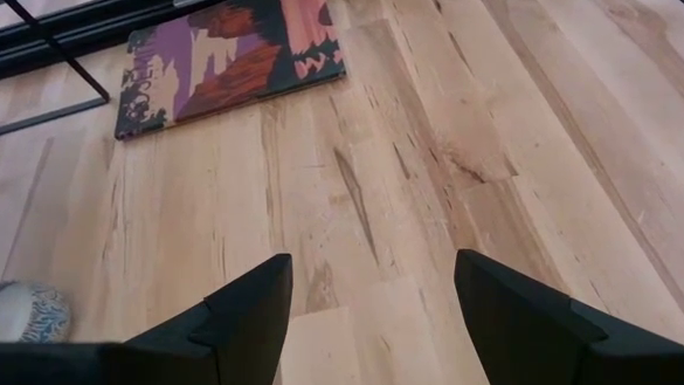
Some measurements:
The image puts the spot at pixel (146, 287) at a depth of 264 mm.
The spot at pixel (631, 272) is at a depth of 210 mm.
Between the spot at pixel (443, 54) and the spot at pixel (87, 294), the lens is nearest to the spot at pixel (87, 294).
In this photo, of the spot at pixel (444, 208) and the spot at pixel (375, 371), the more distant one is the spot at pixel (444, 208).
